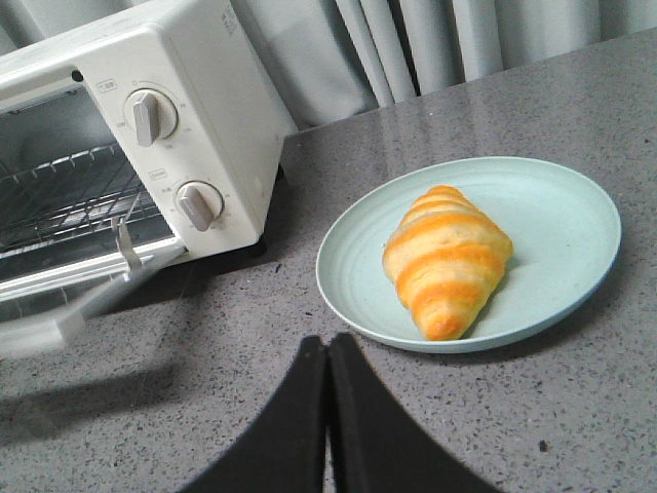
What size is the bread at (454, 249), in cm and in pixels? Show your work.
Real size ≈ 7.8 cm
Edges: (404, 306), (485, 215)
Apparent size = √((485 - 404)² + (306 - 215)²) = 122 px
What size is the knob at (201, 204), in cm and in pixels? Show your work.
Real size ≈ 3.5 cm
Edges: (182, 185), (215, 218)
Apparent size = √((215 - 182)² + (218 - 185)²) = 47 px
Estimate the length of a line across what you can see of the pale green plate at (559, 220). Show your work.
Real size ≈ 19.4 cm
Edges: (317, 280), (620, 230)
Apparent size = √((620 - 317)² + (280 - 230)²) = 307 px
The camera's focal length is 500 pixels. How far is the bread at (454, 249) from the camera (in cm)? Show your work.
Depth = focal length · real size / apparent size = 500 · 7.8 / 122 = 32.0 cm
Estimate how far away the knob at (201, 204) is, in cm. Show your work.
Depth = focal length · real size / apparent size = 500 · 3.5 / 47 = 37.2 cm
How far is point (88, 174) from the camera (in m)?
0.59
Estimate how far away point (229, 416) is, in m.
0.32
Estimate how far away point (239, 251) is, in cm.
47.3
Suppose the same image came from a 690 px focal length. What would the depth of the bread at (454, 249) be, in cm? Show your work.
Depth = focal length · real size / apparent size = 690 · 7.8 / 122 = 44.1 cm
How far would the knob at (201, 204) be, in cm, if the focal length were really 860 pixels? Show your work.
Depth = focal length · real size / apparent size = 860 · 3.5 / 47 = 64.0 cm
